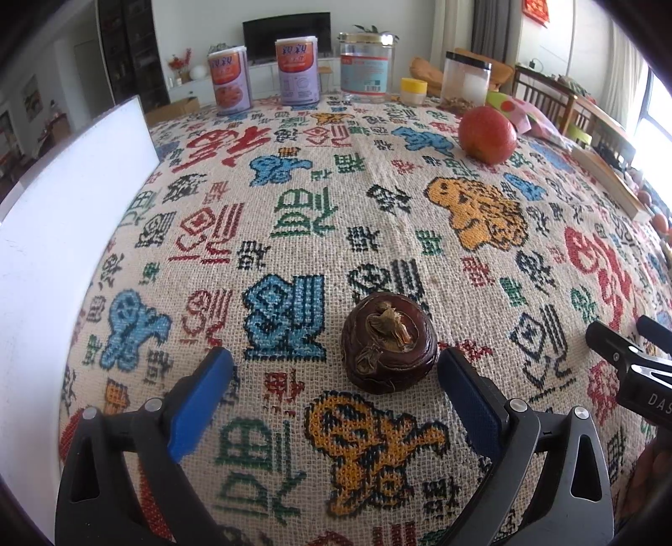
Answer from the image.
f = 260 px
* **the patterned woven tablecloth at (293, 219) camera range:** 17.2 cm
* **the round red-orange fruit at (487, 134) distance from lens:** 19.6 cm
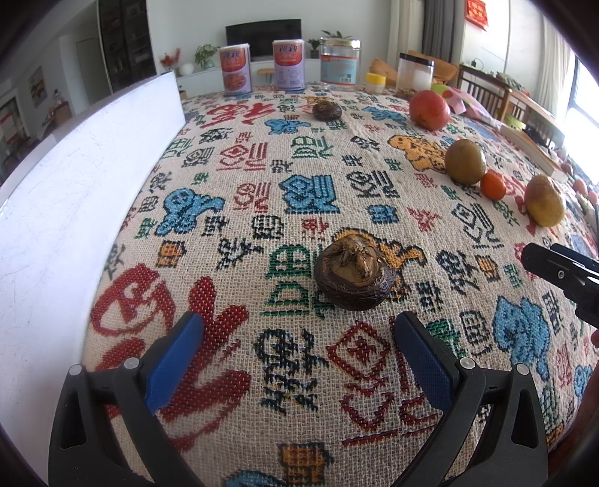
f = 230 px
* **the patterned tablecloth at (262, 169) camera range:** 20.3 cm
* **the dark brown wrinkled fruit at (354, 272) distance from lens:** 10.3 cm
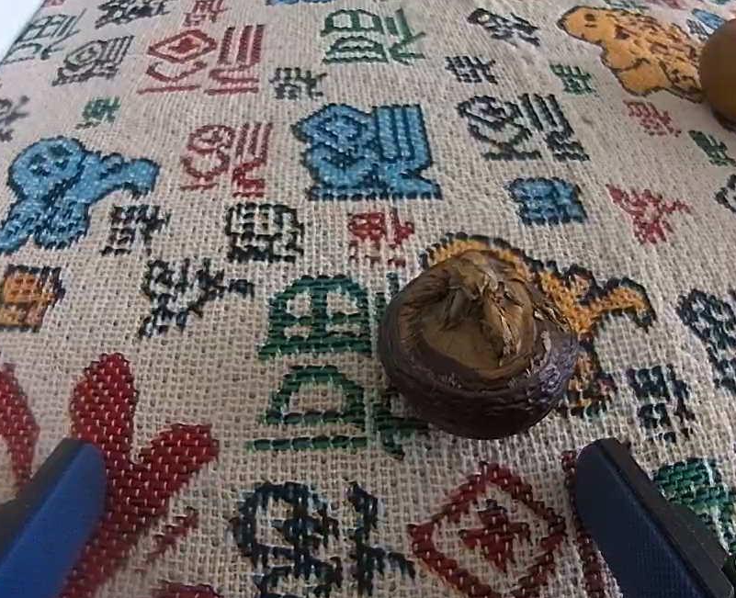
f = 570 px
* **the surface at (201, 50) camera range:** 21.9 cm
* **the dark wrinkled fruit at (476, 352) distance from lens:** 10.3 cm
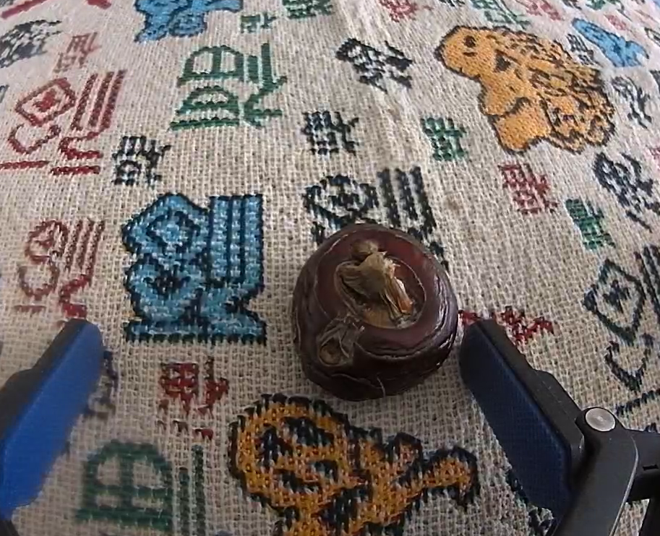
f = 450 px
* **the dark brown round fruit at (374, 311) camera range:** 10.0 cm
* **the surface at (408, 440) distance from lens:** 10.7 cm
